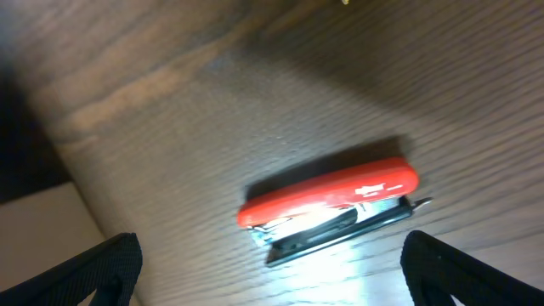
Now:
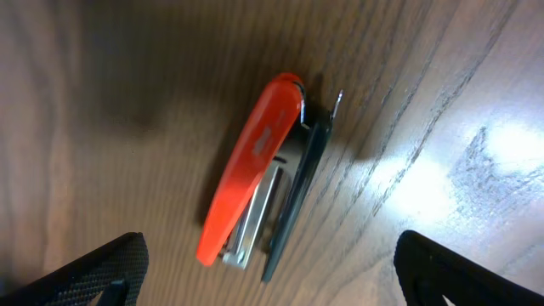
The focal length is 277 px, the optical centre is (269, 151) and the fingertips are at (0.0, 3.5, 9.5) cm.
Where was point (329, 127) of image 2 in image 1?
[409, 214]
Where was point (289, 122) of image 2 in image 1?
[399, 192]
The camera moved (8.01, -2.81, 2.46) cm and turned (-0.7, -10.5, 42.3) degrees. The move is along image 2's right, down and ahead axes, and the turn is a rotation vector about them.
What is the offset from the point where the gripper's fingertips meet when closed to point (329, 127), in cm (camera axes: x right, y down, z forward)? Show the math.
Same point in image 1: (409, 214)
Lens distortion: small
With the camera's turn undone = (409, 214) rotated by (0.7, 10.5, -42.3) degrees = (482, 74)
Parallax in x = 482 - 329 = 153 px
Pixels from centre = 482 - 269 = 213 px
Depth = (focal length × move right - pixels from centre × move ahead) / parallax = (277 × 8.01 - 213 × 2.46) / 153 = (2218.77 - 523.98) / 153 = 1694.79 / 153 = 11.1 cm
Right of the camera = (x - centre x) × depth / focal length = (329 - 269) × 11.1 / 277 = 2.4 cm
Down from the camera = (y - centre y) × depth / focal length = (127 - 151) × 11.1 / 277 = -1.0 cm
From the fingertips = (right, down, depth) - fingertips = (2.4, -1.0, 11.1) - (0.0, 3.5, 9.5) = (2.4, -4.5, 1.6) cm
Between the fingers? no
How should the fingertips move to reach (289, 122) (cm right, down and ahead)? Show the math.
Same point in image 1: (399, 192)
Lens distortion: small
With the camera's turn undone = (399, 192) rotated by (0.7, 10.5, -42.3) degrees = (455, 65)
Parallax in x = 455 - 289 = 166 px
Pixels from centre = 455 - 269 = 186 px
Depth = (focal length × move right - pixels from centre × move ahead) / parallax = (277 × 8.01 - 186 × 2.46) / 166 = (2218.77 - 457.56) / 166 = 1761.21 / 166 = 10.6 cm
Right of the camera = (x - centre x) × depth / focal length = (289 - 269) × 10.6 / 277 = 0.8 cm
Down from the camera = (y - centre y) × depth / focal length = (122 - 151) × 10.6 / 277 = -1.1 cm
From the fingertips = (right, down, depth) - fingertips = (0.8, -1.1, 10.6) - (0.0, 3.5, 9.5) = (0.8, -4.6, 1.1) cm
Between the fingers? no
